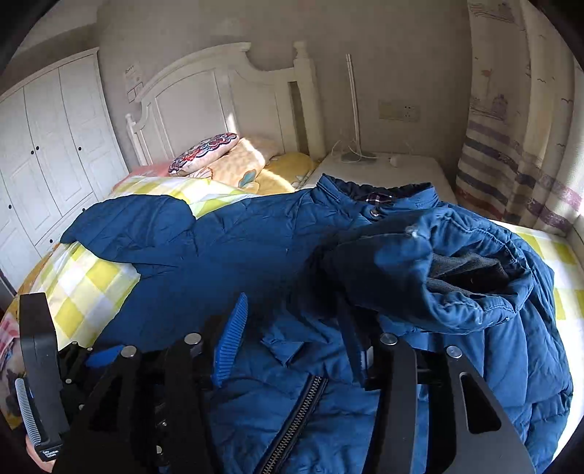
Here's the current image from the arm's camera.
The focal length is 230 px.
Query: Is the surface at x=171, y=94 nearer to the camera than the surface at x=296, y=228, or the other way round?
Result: the surface at x=296, y=228
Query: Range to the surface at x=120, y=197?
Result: 41.2 cm
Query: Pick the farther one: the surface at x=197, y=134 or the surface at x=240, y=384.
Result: the surface at x=197, y=134
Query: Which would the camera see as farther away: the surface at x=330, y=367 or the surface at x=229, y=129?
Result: the surface at x=229, y=129
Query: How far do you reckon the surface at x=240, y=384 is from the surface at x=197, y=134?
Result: 138.2 cm
